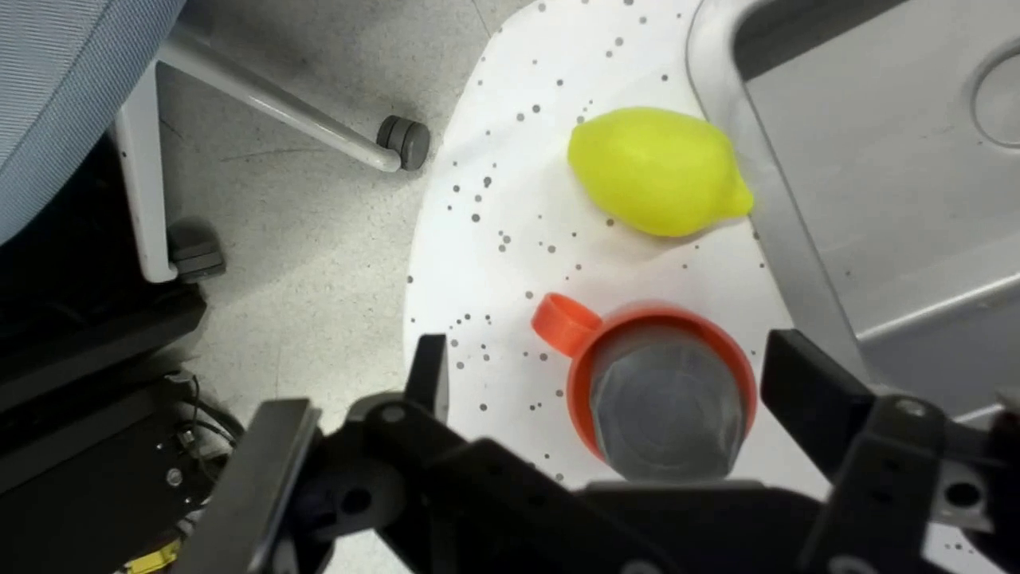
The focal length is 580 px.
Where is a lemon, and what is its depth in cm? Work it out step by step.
Position in the image: (649, 156)
Edges: (588, 193), (731, 146)
Span in pixels = √((731 − 588)² + (193 − 146)²) = 151 px
Real span ≈ 4.5 cm
Distance from the camera = focal length × real span ÷ span in pixels = 580 × 4.5 ÷ 151 = 17.3 cm
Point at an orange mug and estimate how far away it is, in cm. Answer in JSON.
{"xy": [568, 325], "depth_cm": 20.5}
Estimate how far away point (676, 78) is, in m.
0.198
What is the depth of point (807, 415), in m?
0.140
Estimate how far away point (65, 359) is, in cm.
63.9
